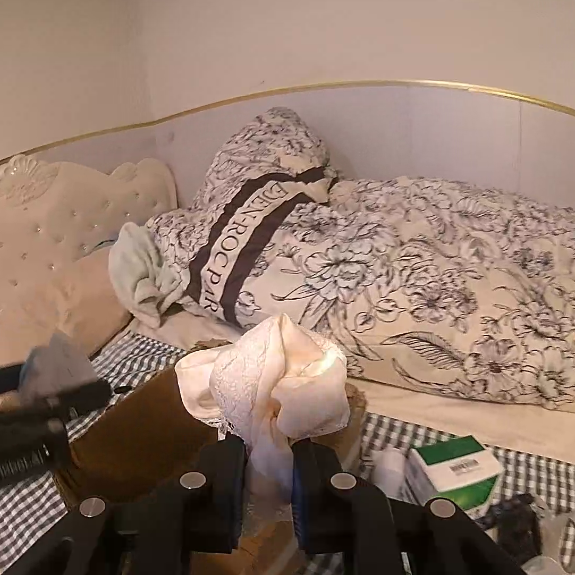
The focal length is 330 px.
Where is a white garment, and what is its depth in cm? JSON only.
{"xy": [273, 387], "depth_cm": 10.1}
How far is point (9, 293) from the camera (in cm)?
103.1
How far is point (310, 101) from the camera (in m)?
1.023
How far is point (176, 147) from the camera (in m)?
1.513
